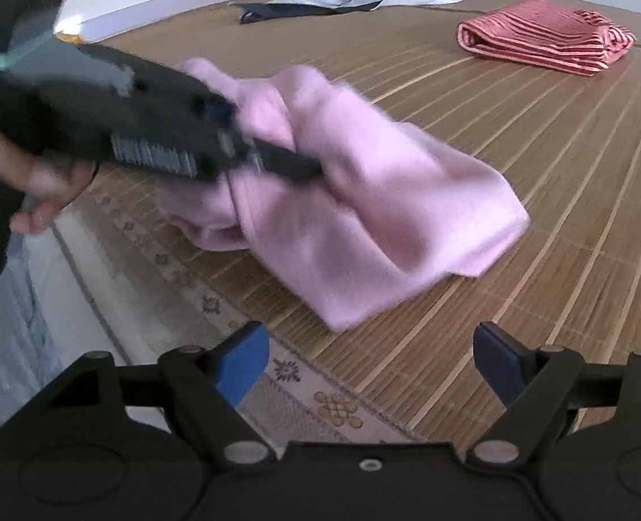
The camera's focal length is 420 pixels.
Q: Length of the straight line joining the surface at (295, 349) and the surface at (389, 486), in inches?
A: 5.3 inches
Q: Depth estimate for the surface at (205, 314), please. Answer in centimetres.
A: 21.0 centimetres
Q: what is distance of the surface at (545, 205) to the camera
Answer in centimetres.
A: 22.8 centimetres
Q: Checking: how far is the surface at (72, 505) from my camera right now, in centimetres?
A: 4.7 centimetres
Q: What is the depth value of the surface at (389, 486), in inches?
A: 2.0 inches
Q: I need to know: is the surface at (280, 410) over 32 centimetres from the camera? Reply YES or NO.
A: NO
